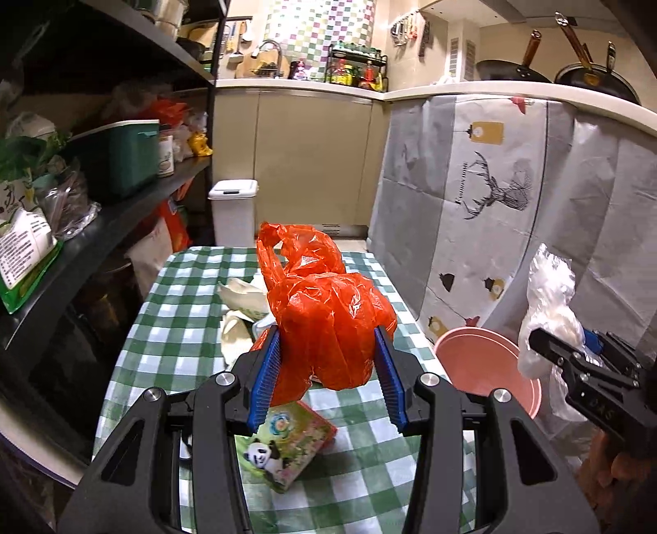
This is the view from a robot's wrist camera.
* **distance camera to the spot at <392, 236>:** 106.2 centimetres.
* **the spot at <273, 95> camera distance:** 94.9 centimetres.
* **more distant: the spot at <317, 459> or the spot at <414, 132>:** The spot at <414, 132>.
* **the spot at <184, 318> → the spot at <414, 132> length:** 95.2 centimetres.
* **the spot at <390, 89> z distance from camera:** 133.2 centimetres.
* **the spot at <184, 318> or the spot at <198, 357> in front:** The spot at <198, 357>.
